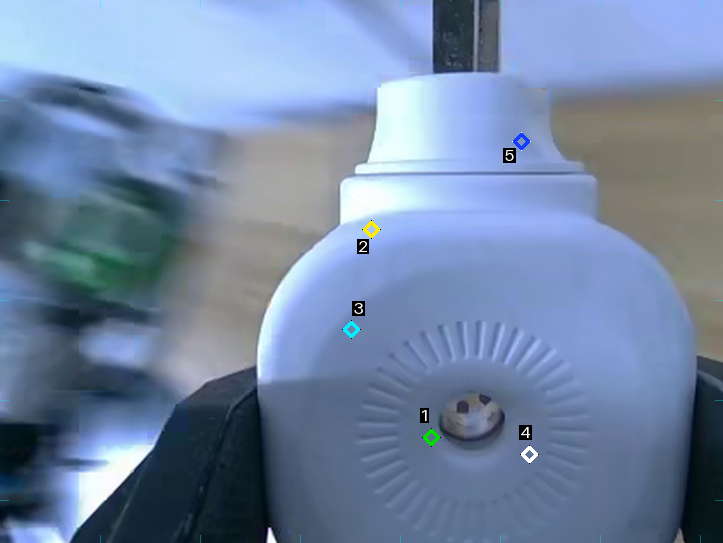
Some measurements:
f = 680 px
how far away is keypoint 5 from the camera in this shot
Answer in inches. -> The depth of keypoint 5 is 3.5 in.
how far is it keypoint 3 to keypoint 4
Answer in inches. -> The real-world distance between keypoint 3 and keypoint 4 is approximately 1.1 in.
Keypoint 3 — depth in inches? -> The z-distance from the camera to keypoint 3 is 3.2 in.
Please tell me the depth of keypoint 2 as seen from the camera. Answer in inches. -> The distance from the camera to keypoint 2 is 3.3 in.
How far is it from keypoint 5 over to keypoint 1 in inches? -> The 3D distance between keypoint 5 and keypoint 1 comes to 1.6 in.
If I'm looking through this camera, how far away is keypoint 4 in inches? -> The distance from the camera to keypoint 4 is 3.3 in.
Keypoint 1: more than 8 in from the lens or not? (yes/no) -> No.
